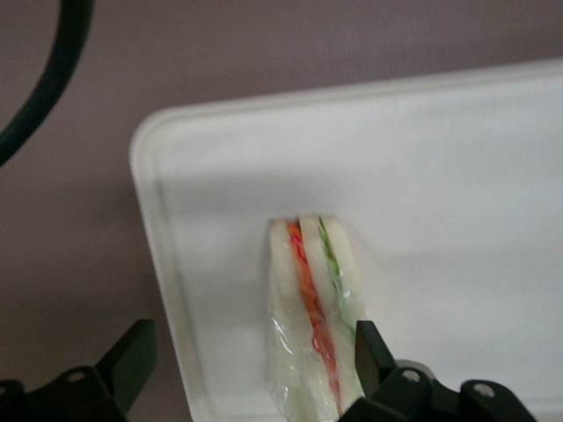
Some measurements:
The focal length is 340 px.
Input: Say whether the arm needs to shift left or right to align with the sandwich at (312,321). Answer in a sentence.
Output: From the hand's current position, the sandwich at (312,321) is to the right.
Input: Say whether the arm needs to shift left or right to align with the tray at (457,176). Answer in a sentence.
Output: From the hand's current position, the tray at (457,176) is to the right.
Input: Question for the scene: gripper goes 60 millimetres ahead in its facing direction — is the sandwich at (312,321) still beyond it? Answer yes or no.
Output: no
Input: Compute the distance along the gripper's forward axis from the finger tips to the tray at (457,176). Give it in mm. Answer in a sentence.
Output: The axial distance from the jaws to the tray at (457,176) is 69 millimetres.
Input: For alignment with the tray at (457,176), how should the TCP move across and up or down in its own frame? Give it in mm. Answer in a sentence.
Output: In gripper coordinates, pointing the fingers straight at the tray at (457,176) calls for a shift of 126 millimetres to the right and 67 millimetres up.
